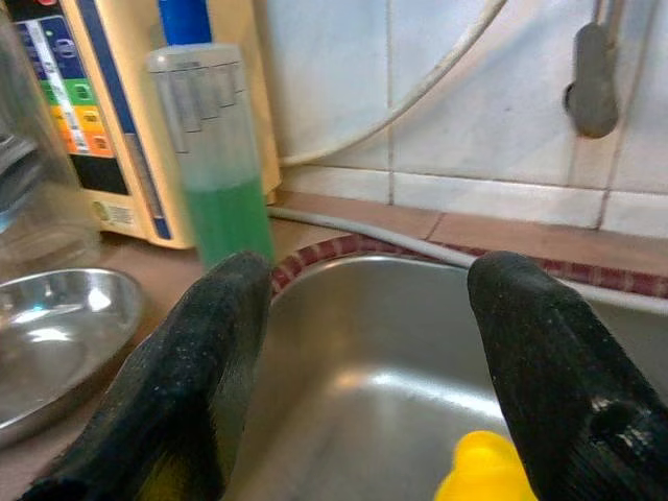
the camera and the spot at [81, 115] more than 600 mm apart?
no
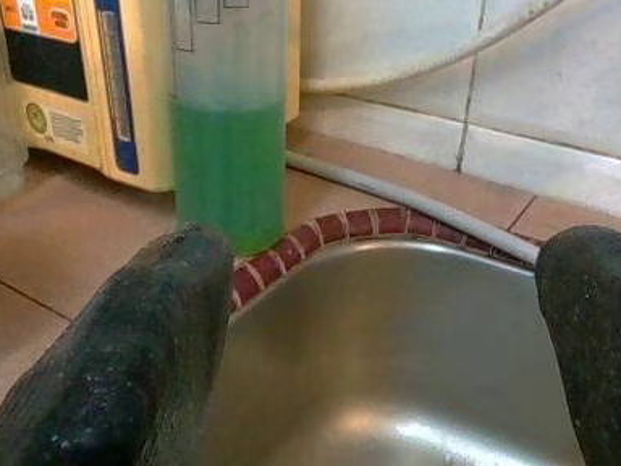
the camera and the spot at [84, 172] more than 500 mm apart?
no
